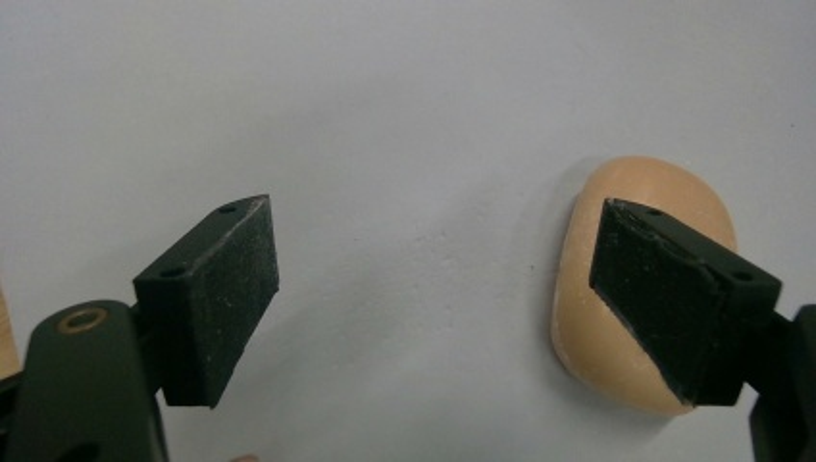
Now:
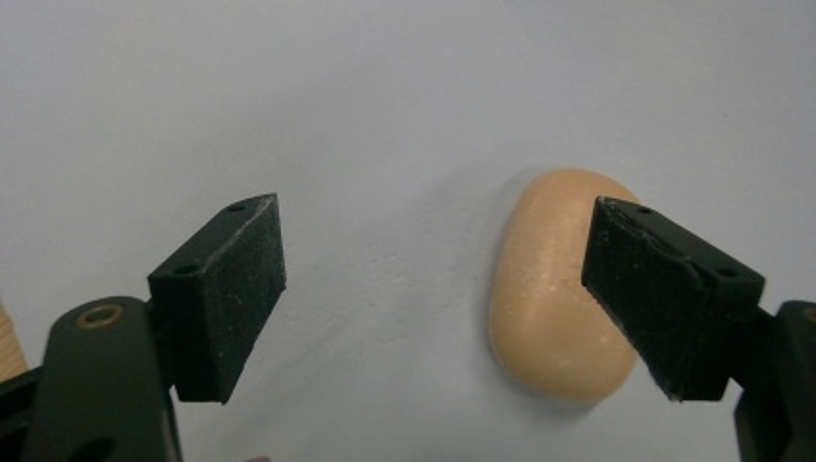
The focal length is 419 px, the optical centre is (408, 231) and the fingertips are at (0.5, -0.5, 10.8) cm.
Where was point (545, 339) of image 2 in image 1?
[619, 337]
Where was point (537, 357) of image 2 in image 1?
[614, 354]
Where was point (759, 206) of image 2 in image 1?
out of view
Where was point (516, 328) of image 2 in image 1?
[589, 320]
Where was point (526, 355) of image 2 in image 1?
[601, 351]
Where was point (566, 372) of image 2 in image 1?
[646, 375]
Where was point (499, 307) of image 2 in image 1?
[566, 297]
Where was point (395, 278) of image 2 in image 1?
[443, 259]
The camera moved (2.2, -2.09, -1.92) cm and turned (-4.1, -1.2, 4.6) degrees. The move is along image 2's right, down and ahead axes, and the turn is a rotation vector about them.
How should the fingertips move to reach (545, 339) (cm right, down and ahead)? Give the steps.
Same point in image 1: (619, 337)
Lens distortion: small
Without the rotation = (619, 337) rotated by (4.1, 1.2, -4.6) degrees = (634, 289)
Parallax in x = 634 - 545 = 89 px
Pixels from centre = 634 - 408 = 226 px
Depth = (focal length * move right - pixels from centre * move ahead) / parallax = (419 * 2.2 - 226 * (-1.92)) / 89 = (921.8 - (-433.92)) / 89 = 1355.72 / 89 = 15.2 cm
Right of the camera = (x - centre x) * depth / focal length = (545 - 408) * 15.2 / 419 = 5.0 cm
Down from the camera = (y - centre y) * depth / focal length = (339 - 231) * 15.2 / 419 = 3.9 cm
Offset = (right, down, depth) - fingertips = (5.0, 3.9, 15.2) - (0.5, -0.5, 10.8) = (4.5, 4.4, 4.4) cm
Would the fingertips close on that exact spot? no
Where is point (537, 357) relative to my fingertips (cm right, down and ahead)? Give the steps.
Same point in image 1: (614, 354)
Lens distortion: small
Without the rotation = (614, 354) rotated by (4.1, 1.2, -4.6) degrees = (629, 306)
Parallax in x = 629 - 537 = 92 px
Pixels from centre = 629 - 408 = 221 px
Depth = (focal length * move right - pixels from centre * move ahead) / parallax = (419 * 2.2 - 221 * (-1.92)) / 92 = (921.8 - (-424.32)) / 92 = 1346.12 / 92 = 14.6 cm
Right of the camera = (x - centre x) * depth / focal length = (537 - 408) * 14.6 / 419 = 4.5 cm
Down from the camera = (y - centre y) * depth / focal length = (357 - 231) * 14.6 / 419 = 4.4 cm
Offset = (right, down, depth) - fingertips = (4.5, 4.4, 14.6) - (0.5, -0.5, 10.8) = (4.0, 4.9, 3.8) cm
Would the fingertips close on that exact spot? no
